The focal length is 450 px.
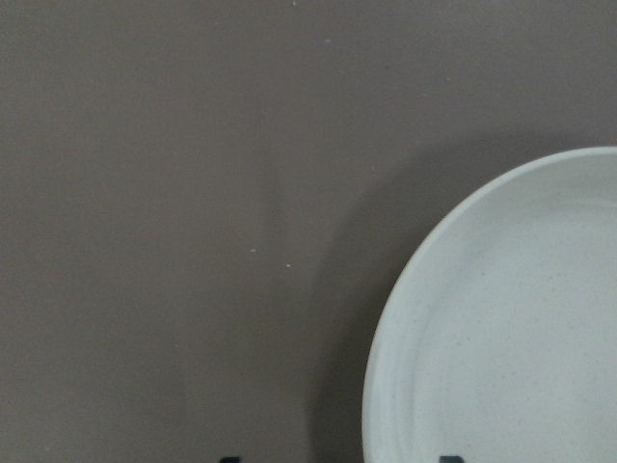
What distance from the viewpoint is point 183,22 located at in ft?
0.601

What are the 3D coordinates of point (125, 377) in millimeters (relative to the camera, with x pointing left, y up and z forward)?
(73, -57, 178)

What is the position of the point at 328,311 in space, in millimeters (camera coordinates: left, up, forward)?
(-8, -32, 185)

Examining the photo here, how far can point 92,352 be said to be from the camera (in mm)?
177

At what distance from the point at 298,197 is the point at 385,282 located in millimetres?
51

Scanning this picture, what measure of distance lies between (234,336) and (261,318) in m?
0.013

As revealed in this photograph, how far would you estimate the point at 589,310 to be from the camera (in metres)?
0.192

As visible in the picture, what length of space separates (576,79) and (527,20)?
3.4 cm

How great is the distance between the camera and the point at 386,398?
170mm

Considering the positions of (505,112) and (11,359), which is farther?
(505,112)

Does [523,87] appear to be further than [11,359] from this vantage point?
Yes

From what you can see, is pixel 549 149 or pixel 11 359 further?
pixel 549 149

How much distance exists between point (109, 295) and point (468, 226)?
143 mm

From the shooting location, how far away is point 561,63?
7.76 inches

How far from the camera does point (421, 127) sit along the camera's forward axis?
0.191 metres

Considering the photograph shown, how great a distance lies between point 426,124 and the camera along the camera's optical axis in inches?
7.51

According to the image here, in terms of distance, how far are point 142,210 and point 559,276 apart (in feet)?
0.579

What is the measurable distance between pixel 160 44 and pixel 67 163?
0.199 ft

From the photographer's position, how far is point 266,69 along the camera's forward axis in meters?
0.186

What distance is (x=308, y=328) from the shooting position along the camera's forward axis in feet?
0.605

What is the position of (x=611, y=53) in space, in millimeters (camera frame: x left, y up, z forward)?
(-135, 81, 199)
